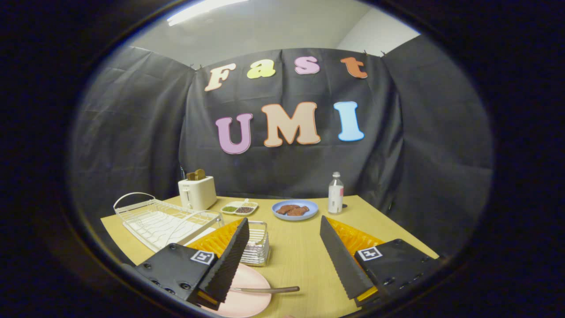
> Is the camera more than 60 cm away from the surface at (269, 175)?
yes
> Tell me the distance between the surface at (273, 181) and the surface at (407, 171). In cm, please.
90 cm
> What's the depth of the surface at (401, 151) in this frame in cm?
72 cm
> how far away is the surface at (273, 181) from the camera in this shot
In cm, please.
90 cm
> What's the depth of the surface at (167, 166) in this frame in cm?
81 cm
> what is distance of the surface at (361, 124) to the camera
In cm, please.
78 cm
